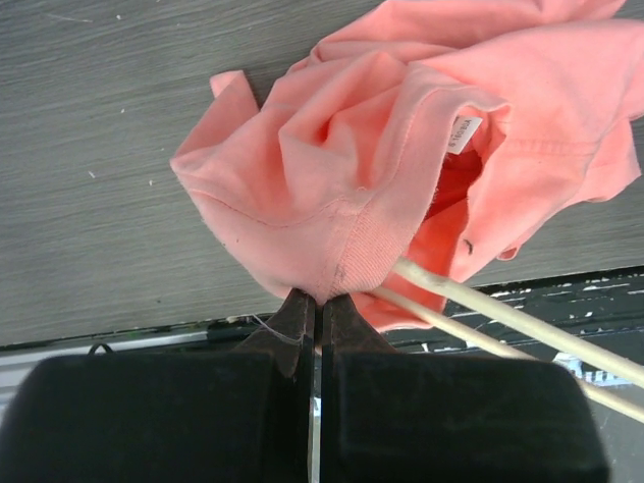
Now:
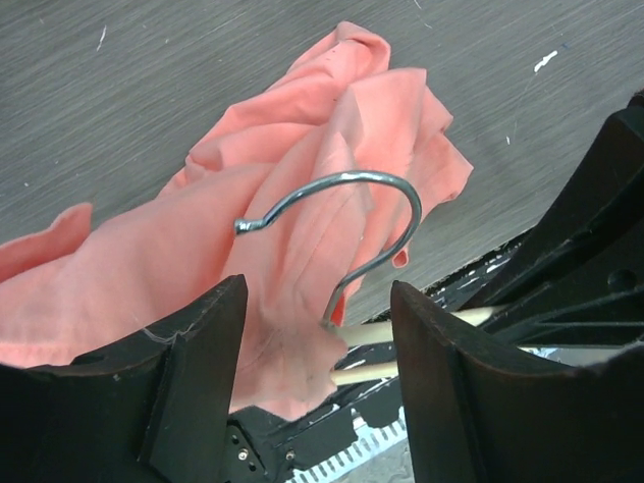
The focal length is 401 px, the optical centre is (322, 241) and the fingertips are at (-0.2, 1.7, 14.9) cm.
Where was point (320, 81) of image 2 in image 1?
[522, 8]
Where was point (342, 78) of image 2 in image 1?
[553, 14]
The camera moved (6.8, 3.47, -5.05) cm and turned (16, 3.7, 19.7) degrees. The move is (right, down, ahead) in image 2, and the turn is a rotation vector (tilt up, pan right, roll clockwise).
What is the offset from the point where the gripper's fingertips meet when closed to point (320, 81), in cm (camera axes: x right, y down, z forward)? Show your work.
Same point in image 1: (522, 8)
Lens distortion: small
Without the rotation = (522, 8) rotated by (-16, -3.7, -19.7) degrees = (410, 101)
Disparity in x = 410 − 320 = 90 px
Pixels from centre = 410 − 322 = 88 px
Depth = (focal length × move right − pixels from centre × move ahead) / disparity = (401 × 6.8 − 88 × (-5.05)) / 90 = (2726.8 − (-444.4)) / 90 = 3171.2 / 90 = 35.2 cm
Right of the camera = (x − centre x) × depth / focal length = (320 − 322) × 35.2 / 401 = -0.2 cm
Down from the camera = (y − centre y) × depth / focal length = (81 − 241) × 35.2 / 401 = -14.0 cm
Offset = (right, down, depth) − fingertips = (-0.2, -14.0, 35.2) − (-0.2, 1.7, 14.9) = (0.0, -15.7, 20.3) cm
Would closing now pinch that exact spot? no
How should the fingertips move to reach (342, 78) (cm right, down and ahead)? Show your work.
Same point in image 1: (553, 14)
Lens distortion: small
Without the rotation = (553, 14) rotated by (-16, -3.7, -19.7) degrees = (436, 98)
Disparity in x = 436 − 342 = 94 px
Pixels from centre = 436 − 322 = 114 px
Depth = (focal length × move right − pixels from centre × move ahead) / disparity = (401 × 6.8 − 114 × (-5.05)) / 94 = (2726.8 − (-575.7)) / 94 = 3302.5 / 94 = 35.1 cm
Right of the camera = (x − centre x) × depth / focal length = (342 − 322) × 35.1 / 401 = 1.8 cm
Down from the camera = (y − centre y) × depth / focal length = (78 − 241) × 35.1 / 401 = -14.3 cm
Offset = (right, down, depth) − fingertips = (1.8, -14.3, 35.1) − (-0.2, 1.7, 14.9) = (2.0, -16.0, 20.2) cm
Would closing now pinch that exact spot? no
